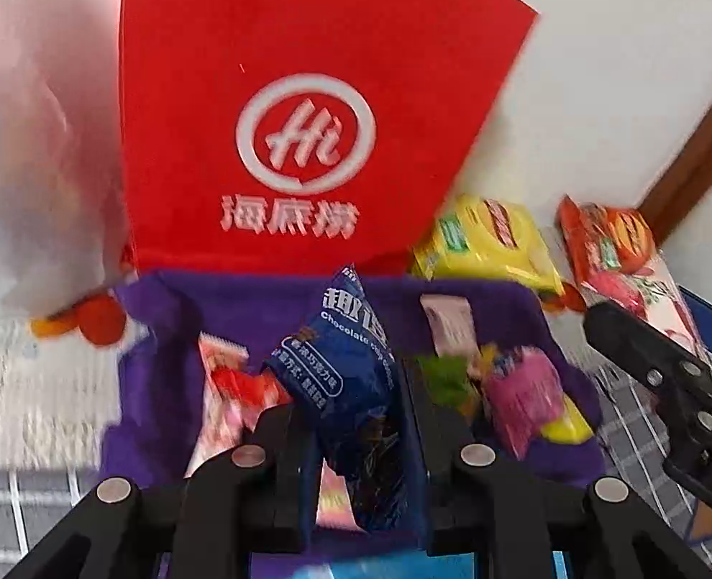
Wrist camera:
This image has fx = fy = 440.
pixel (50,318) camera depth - 28.7 cm
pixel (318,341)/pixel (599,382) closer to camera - Pixel (318,341)
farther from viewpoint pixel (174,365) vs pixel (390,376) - Pixel (174,365)
